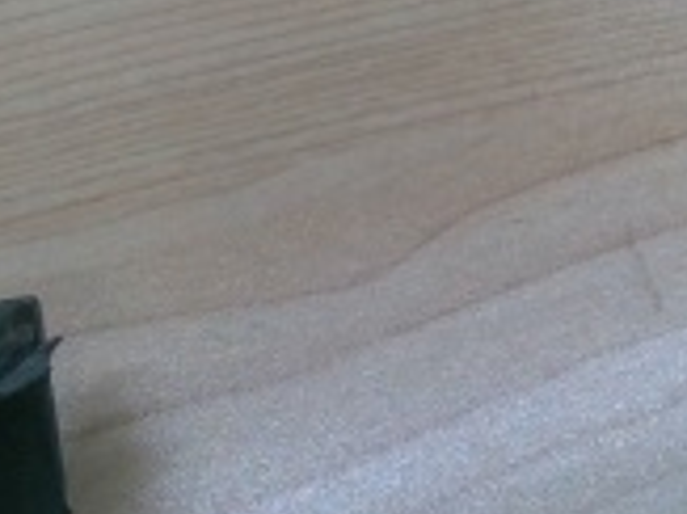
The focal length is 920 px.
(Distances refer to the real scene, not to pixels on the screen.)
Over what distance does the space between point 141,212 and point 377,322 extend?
32 millimetres

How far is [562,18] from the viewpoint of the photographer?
12.2cm

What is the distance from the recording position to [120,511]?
9.8 cm

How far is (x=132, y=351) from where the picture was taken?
106mm

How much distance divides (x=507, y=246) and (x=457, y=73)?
0.084 ft

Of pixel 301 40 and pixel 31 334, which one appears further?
pixel 301 40

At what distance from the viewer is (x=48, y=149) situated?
0.12 meters

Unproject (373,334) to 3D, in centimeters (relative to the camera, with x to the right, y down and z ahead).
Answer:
(0.3, 0.9, 10.4)

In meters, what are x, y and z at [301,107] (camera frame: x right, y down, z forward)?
(-0.005, -0.019, 0.119)

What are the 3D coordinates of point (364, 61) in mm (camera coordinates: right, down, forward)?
(3, -26, 121)

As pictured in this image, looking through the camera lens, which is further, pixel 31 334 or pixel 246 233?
pixel 246 233

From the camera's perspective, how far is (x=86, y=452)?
101mm

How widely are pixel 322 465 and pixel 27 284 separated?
0.04 meters

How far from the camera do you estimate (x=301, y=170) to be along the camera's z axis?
114 mm

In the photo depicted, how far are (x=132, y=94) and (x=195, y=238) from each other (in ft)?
0.08

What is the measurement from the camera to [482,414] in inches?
3.92

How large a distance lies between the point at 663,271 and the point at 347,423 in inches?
1.61

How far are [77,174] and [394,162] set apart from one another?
39 millimetres

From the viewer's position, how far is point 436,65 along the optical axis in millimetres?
120

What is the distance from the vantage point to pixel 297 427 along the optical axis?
10.1cm

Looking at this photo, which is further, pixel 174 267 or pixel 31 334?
pixel 174 267
